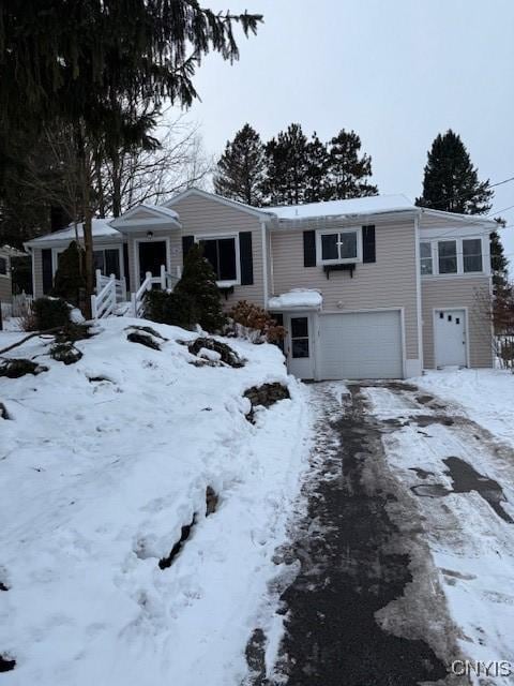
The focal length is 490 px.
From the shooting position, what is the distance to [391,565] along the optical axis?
11.9 ft

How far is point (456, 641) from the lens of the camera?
272 cm

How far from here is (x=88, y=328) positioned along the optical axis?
911cm

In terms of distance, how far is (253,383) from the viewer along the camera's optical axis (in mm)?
8562

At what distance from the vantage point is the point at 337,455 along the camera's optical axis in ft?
21.7

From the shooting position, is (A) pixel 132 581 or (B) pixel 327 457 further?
(B) pixel 327 457

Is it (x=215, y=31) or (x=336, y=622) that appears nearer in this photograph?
(x=336, y=622)

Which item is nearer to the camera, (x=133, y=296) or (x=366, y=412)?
(x=366, y=412)

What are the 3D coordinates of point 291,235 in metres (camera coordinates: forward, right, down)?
(16.55, 1.19, -3.67)

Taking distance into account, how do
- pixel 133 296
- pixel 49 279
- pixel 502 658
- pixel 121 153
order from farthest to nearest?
1. pixel 49 279
2. pixel 133 296
3. pixel 121 153
4. pixel 502 658

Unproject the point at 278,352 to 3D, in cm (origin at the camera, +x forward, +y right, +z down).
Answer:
(1298, 59, 24)

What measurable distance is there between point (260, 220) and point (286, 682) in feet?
46.7

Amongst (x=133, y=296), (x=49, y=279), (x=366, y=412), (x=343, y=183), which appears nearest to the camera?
(x=366, y=412)

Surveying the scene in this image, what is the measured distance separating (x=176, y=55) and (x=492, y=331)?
14.8 meters

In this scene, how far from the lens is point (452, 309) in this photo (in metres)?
17.1

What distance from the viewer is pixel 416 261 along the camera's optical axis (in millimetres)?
15766

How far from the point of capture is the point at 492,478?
5.46m

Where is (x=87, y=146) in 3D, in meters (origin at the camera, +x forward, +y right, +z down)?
(6.16, -2.15, -2.49)

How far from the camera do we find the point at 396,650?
8.74ft

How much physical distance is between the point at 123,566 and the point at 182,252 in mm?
13849

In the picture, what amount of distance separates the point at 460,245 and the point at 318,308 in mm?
5915

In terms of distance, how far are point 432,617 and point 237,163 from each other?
31.2 metres

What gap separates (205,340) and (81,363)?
3685mm
